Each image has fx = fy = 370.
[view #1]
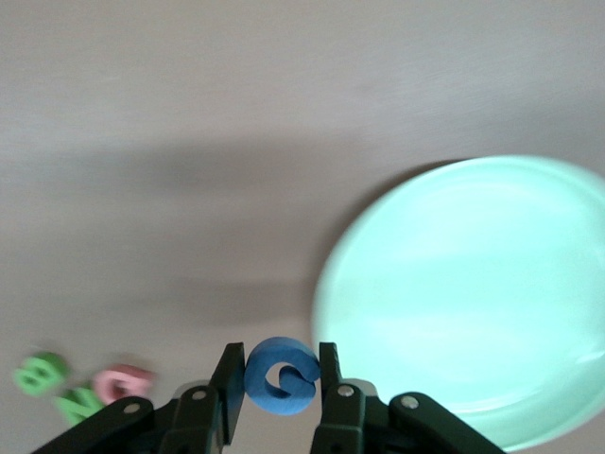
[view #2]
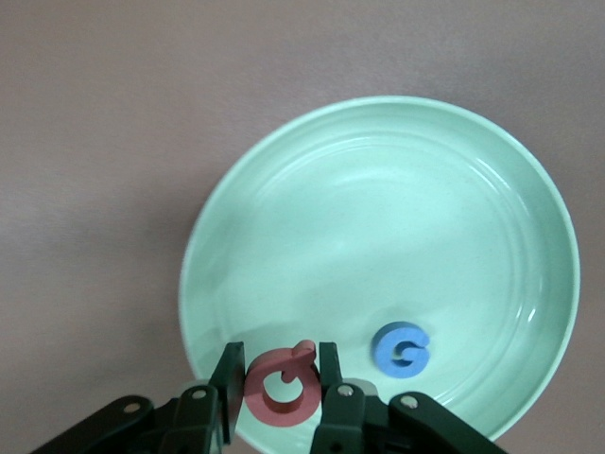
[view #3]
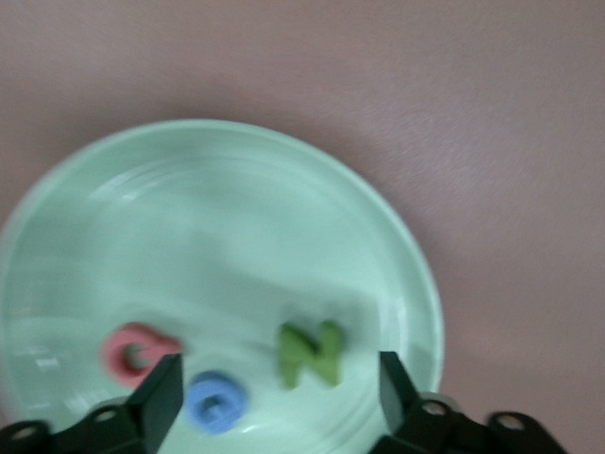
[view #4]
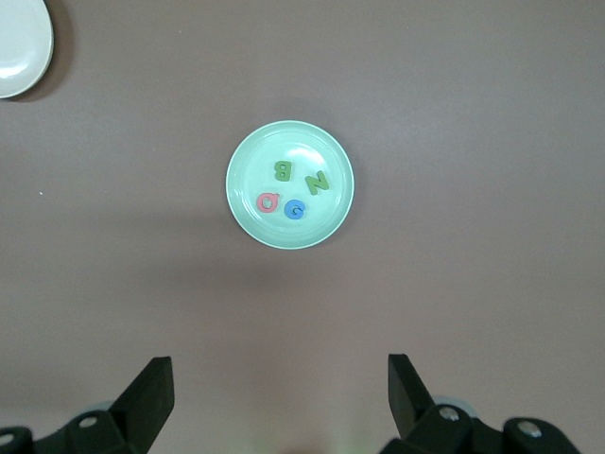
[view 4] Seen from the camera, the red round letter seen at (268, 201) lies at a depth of 59.0 cm.
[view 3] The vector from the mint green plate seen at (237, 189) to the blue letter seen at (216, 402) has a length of 11.0 cm.
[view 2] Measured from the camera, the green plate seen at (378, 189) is 19.0 cm away.
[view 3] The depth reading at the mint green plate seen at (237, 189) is 16.5 cm.
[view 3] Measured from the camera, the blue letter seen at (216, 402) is 18.6 cm away.
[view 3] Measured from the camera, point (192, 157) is 15.7 cm away.
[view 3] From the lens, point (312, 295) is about 17.5 cm away.
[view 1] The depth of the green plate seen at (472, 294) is 23.8 cm.
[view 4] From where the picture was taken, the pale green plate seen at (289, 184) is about 58.6 cm away.
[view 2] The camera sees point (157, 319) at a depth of 20.0 cm.
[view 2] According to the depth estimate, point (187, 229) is 19.3 cm from the camera.
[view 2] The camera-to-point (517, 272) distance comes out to 19.7 cm.
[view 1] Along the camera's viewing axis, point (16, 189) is 23.5 cm out.
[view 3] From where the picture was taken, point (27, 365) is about 16.8 cm away.
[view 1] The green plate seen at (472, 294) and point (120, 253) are 23.4 cm apart.
